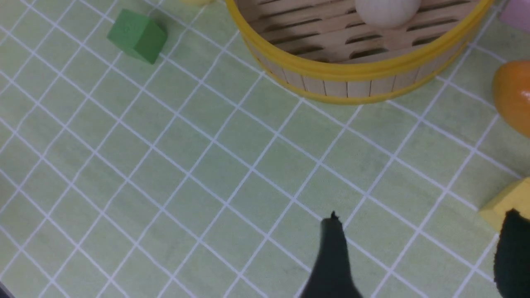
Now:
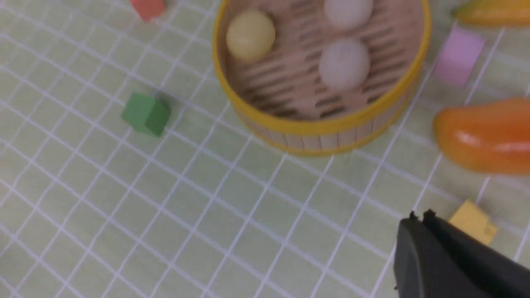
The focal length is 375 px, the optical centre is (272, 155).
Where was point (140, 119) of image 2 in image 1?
[129, 40]
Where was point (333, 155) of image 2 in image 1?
[361, 105]
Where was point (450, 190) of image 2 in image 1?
[503, 161]
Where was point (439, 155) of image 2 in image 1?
[495, 116]
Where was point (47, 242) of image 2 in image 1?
[28, 174]
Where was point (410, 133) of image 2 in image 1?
[462, 84]
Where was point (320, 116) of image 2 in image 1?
[350, 57]
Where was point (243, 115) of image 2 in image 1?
[253, 45]
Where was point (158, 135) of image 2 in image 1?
[151, 62]
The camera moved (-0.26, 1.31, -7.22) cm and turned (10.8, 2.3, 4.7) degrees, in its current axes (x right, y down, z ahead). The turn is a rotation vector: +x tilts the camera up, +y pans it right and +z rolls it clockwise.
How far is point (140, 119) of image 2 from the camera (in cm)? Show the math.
Match in image 1: (129, 40)
Lens distortion: small
With the camera's turn undone = (129, 40) rotated by (-10.8, -2.3, -4.7) degrees = (111, 125)
Parallax in x = 111 - 140 = -29 px
Pixels from centre = 111 - 272 = -161 px
Depth = (focal length × move right - pixels from centre × move ahead) / parallax = (375 × (-0.26) - (-161) × (-7.22)) / (-29) = (-97.5 - 1162.42) / (-29) = -1259.92 / (-29) = 43.4 cm
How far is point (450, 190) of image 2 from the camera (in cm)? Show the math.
Match in image 1: (503, 161)
Lens distortion: small
With the camera's turn undone = (503, 161) rotated by (-10.8, -2.3, -4.7) degrees = (489, 213)
Parallax in x = 489 - 450 = 39 px
Pixels from centre = 489 - 272 = 217 px
Depth = (focal length × move right - pixels from centre × move ahead) / parallax = (375 × (-0.26) - 217 × (-7.22)) / 39 = (-97.5 - (-1566.74)) / 39 = 1469.24 / 39 = 37.7 cm
